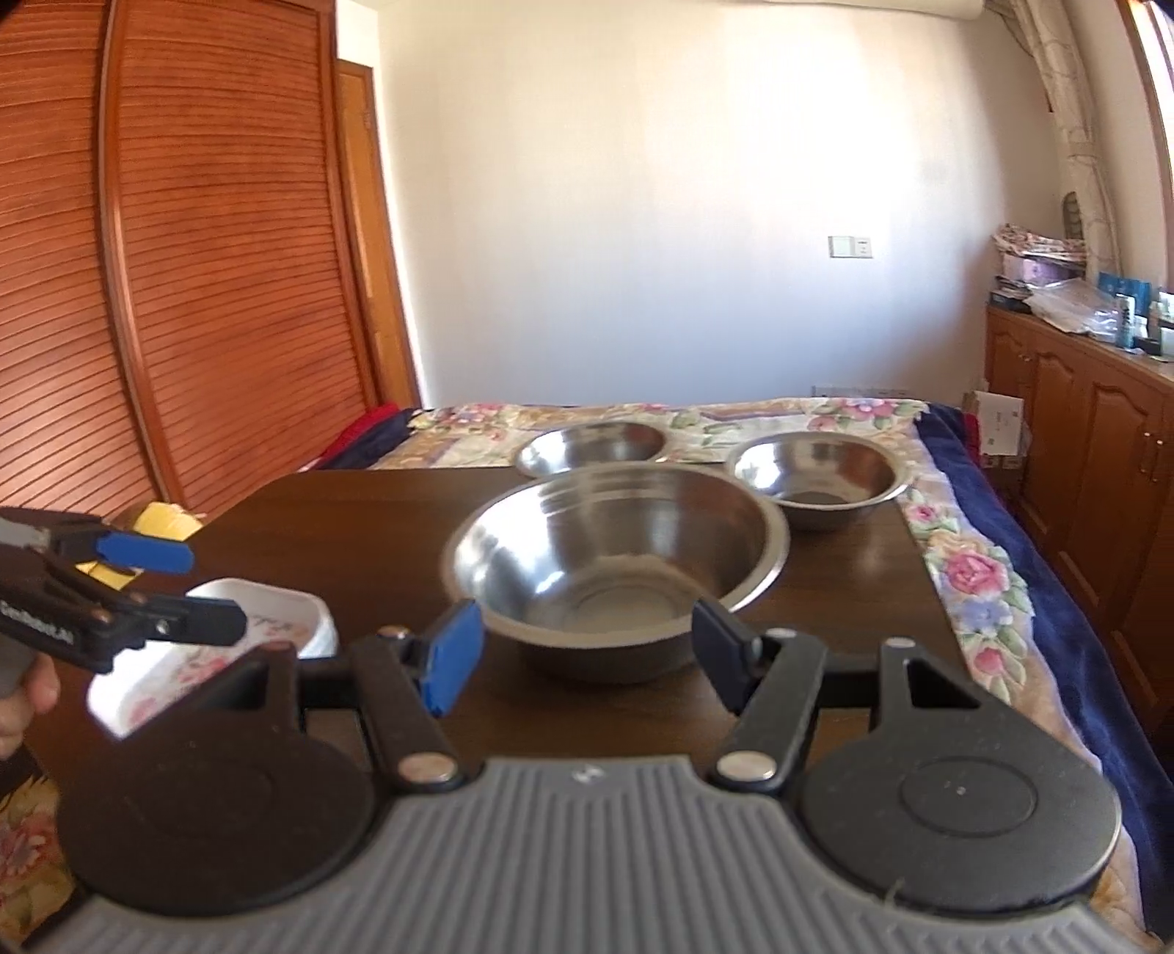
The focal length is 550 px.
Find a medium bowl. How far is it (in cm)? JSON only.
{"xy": [591, 448], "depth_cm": 47.3}
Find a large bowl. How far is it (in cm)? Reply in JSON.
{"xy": [624, 557], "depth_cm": 34.3}
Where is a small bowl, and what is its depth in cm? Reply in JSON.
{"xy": [821, 473], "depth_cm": 39.1}
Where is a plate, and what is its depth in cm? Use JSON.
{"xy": [287, 621], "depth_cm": 30.0}
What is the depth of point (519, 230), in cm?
210.0
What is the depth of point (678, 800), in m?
0.05
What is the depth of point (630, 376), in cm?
222.5
